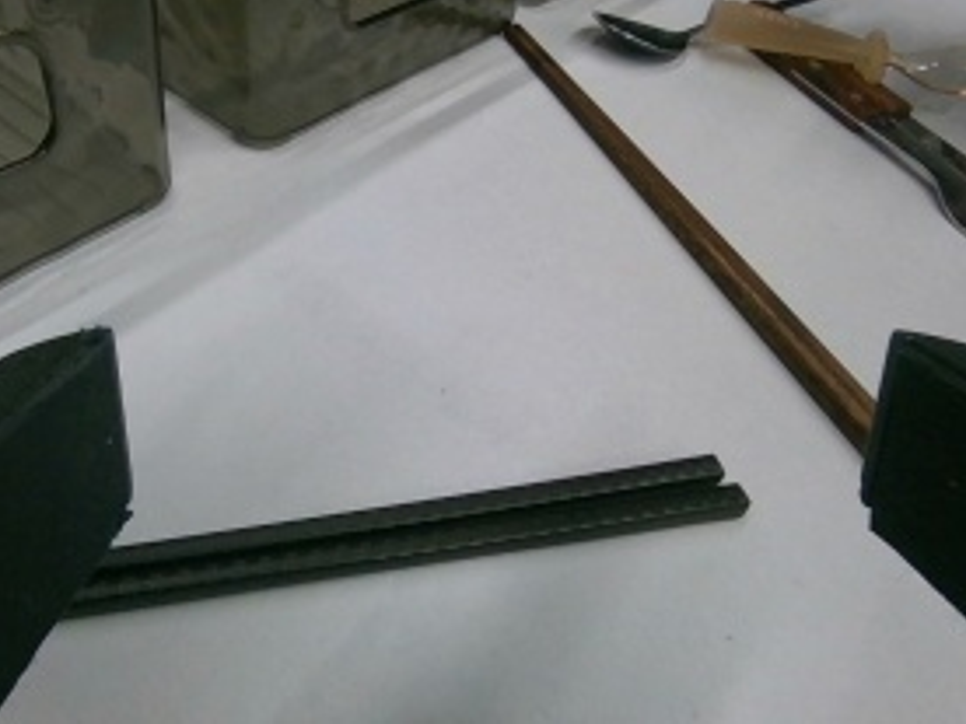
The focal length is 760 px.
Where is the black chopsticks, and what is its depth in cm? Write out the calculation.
Pixel: (421, 522)
Edge pixels: (400, 504), (408, 563)
Span in pixels = sqrt((408 - 400)^2 + (563 - 504)^2) = 60 px
True span: about 1.2 cm
Depth = focal length * true span / span in pixels = 760 * 1.2 / 60 = 15.2 cm
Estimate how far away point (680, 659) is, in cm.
14.9
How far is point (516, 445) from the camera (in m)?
0.179
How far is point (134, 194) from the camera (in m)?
0.205
